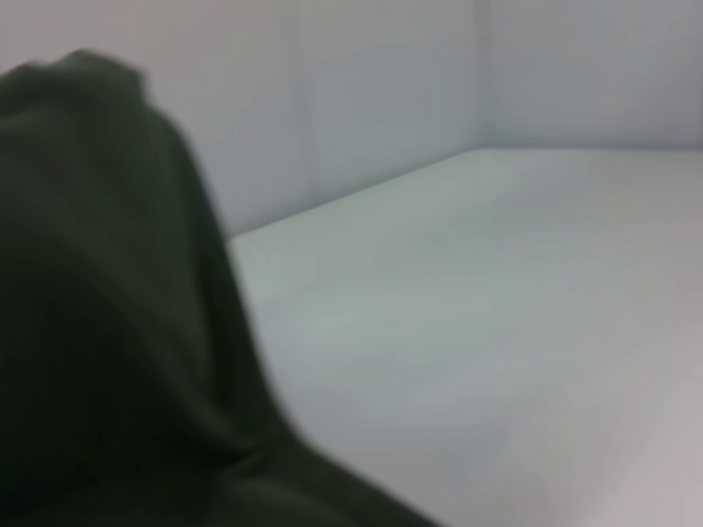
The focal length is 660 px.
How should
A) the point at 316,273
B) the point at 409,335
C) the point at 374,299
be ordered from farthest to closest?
the point at 316,273 > the point at 374,299 > the point at 409,335

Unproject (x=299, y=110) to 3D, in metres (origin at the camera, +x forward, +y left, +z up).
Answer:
(0.975, 0.086, 0.227)

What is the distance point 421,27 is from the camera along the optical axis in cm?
109.3

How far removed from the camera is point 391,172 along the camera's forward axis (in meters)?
1.113

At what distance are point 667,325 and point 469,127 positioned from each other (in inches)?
31.67

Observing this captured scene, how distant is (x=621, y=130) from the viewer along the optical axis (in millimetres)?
998

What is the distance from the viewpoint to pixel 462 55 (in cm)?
116.5

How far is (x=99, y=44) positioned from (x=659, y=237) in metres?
0.646

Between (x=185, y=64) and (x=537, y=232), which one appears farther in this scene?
(x=185, y=64)

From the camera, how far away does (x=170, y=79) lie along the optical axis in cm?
84.2

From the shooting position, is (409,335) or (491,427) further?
(409,335)

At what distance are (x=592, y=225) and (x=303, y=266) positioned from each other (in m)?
0.312

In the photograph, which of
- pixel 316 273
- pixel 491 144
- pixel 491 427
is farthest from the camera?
pixel 491 144

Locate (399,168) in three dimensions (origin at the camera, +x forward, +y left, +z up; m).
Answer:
(1.123, -0.070, 0.164)

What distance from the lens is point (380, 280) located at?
647mm

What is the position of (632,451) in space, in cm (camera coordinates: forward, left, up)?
(34.1, -13.9, -9.5)

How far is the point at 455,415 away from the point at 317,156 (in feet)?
2.214

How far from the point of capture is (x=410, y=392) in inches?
16.99

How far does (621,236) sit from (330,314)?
29.8 cm

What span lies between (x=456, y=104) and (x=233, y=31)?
45.0 centimetres

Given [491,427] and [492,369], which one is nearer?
[491,427]

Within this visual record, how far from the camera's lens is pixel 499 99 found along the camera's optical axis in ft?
3.813

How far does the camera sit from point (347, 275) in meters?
0.687
